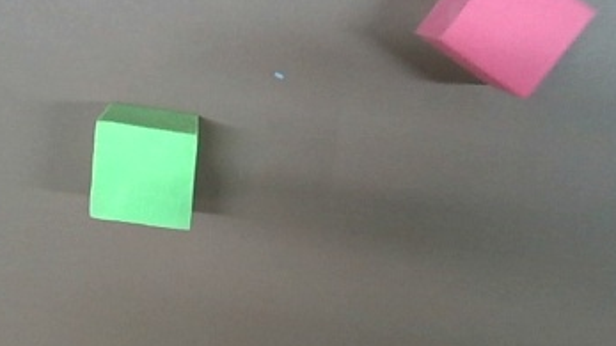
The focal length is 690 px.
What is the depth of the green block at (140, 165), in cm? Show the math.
Physical size ~ 6.0 cm
Edge pixels: (92, 161), (194, 170)
Size in the image = sqrt((194 - 92)**2 + (170 - 161)**2) = 102 px
Depth = focal length * physical size / size in the image = 690 * 6.0 / 102 = 40.6 cm
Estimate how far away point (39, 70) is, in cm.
44.8
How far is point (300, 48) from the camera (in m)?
0.44
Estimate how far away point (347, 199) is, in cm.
46.3
